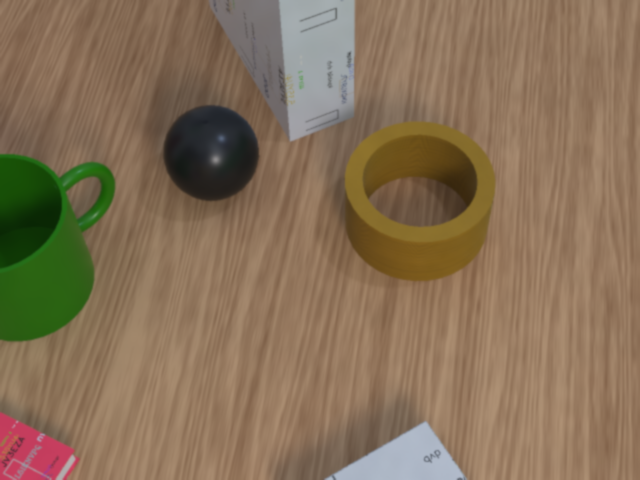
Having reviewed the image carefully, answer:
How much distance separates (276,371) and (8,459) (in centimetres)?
17.1

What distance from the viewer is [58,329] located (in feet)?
2.27

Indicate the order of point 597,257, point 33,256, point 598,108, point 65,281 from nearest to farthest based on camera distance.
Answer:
point 33,256
point 65,281
point 597,257
point 598,108

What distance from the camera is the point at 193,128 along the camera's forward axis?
699 mm

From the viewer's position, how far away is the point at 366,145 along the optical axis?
710mm

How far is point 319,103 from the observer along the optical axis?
29.68 inches

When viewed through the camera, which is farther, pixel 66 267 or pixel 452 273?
pixel 452 273

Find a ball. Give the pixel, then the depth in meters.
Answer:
(211, 152), 0.695 meters

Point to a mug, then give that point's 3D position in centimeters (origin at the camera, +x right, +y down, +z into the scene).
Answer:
[61,262], at (-16.1, 1.4, 65.1)

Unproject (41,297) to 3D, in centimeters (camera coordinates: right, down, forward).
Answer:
(-17.5, 3.6, 65.6)

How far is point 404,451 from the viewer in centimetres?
61.1

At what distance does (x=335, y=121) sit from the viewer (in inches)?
30.67

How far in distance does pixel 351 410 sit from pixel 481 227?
0.483 feet

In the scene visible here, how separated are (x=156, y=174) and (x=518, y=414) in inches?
12.15

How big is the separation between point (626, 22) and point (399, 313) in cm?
32.4

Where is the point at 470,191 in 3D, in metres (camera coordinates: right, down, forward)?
(0.104, -0.033, 0.720)

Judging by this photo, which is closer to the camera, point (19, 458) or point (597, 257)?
point (19, 458)

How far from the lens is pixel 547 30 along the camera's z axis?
83.0cm

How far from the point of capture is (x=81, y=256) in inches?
26.74
